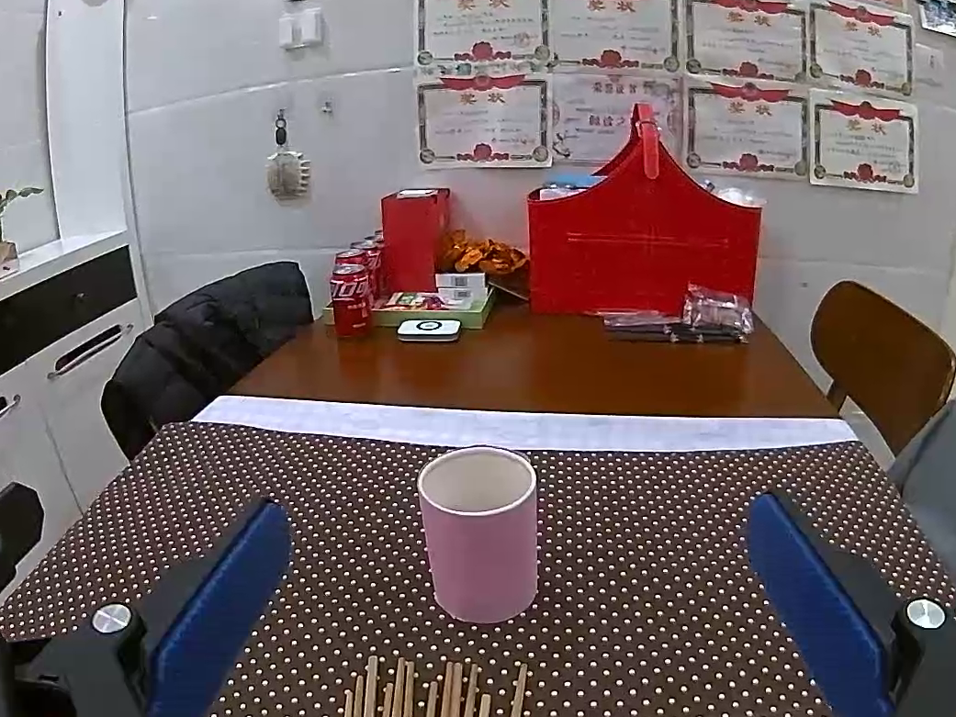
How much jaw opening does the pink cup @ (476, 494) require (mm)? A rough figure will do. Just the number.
75

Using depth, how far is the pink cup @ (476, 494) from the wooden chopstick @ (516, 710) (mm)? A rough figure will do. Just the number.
162

